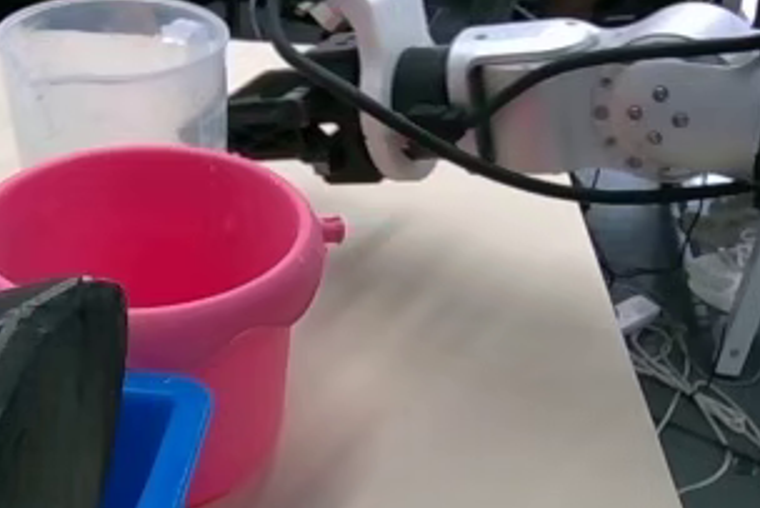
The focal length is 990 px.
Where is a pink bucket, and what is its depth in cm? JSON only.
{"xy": [208, 243], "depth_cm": 34.3}
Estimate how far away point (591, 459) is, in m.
0.351
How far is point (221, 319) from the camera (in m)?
0.269
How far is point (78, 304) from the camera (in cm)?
8.3
